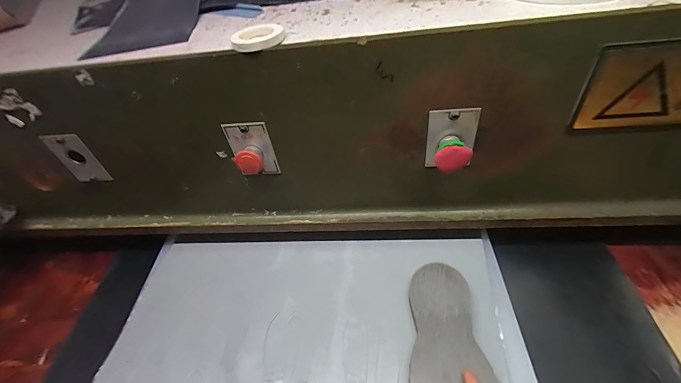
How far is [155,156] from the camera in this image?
1.675 feet

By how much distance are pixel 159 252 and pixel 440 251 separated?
49.9 centimetres

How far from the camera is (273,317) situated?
50.2 cm

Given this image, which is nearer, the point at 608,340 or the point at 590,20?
the point at 590,20

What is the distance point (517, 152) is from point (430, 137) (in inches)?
4.41

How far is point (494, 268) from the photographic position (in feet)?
1.648

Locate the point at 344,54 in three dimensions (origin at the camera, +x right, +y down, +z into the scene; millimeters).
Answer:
(4, -151, 361)

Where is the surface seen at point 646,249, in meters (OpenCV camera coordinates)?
(0.488, 0.093, 0.525)

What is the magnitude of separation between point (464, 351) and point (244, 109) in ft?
1.365

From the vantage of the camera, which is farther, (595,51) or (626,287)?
(626,287)

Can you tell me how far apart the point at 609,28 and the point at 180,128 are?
1.718 ft

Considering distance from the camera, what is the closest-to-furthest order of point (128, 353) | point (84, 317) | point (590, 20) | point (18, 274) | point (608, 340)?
1. point (590, 20)
2. point (608, 340)
3. point (128, 353)
4. point (84, 317)
5. point (18, 274)

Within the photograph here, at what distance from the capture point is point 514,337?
44.0cm

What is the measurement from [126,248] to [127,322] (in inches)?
6.38

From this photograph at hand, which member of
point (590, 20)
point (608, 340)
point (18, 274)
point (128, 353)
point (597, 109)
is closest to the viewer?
point (590, 20)

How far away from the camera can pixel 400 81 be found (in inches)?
14.84

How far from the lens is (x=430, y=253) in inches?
20.32

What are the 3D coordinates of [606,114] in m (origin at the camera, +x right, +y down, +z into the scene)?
(0.310, -0.089, 0.383)

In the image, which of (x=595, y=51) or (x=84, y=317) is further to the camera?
(x=84, y=317)

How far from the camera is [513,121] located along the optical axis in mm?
395

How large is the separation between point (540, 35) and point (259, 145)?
0.352m

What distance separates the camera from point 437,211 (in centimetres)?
51.9

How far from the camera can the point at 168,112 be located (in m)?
0.450
